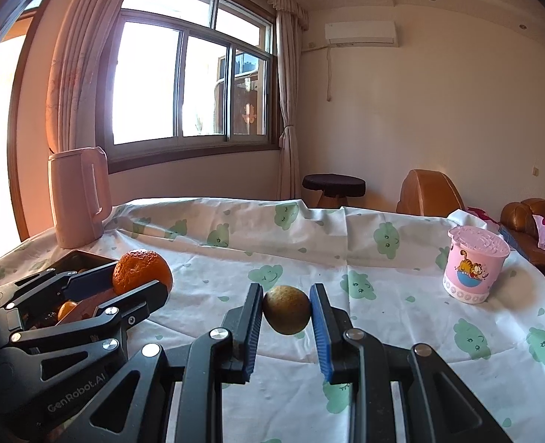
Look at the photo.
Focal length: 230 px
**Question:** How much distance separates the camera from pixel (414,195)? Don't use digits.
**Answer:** one hundred seventeen centimetres

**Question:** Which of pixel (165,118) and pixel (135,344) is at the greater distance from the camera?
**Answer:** pixel (165,118)

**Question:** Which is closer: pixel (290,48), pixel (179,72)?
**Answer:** pixel (179,72)

